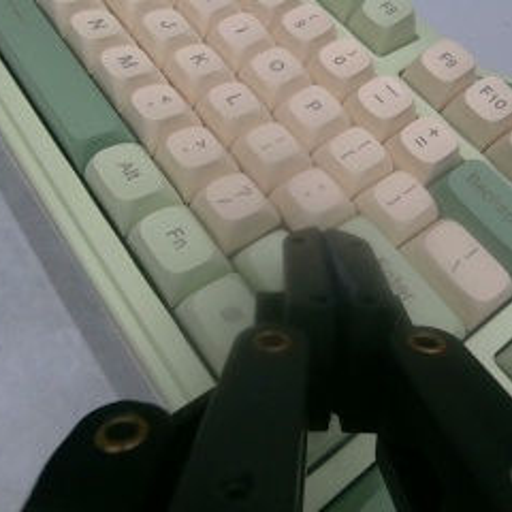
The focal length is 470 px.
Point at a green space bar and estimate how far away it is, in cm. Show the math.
Position in the image: (82, 118)
Opposite edges: (21, 88), (71, 55)
Apparent span = √((71 - 21)² + (88 - 55)²) = 60 px
Real span ≈ 1.7 cm
Depth = focal length · real span / apparent span = 470 · 1.7 / 60 = 13.3 cm
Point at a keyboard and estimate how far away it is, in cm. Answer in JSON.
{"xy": [216, 124], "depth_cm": 13.2}
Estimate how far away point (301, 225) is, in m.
0.120
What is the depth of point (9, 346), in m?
0.121
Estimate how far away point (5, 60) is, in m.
0.140
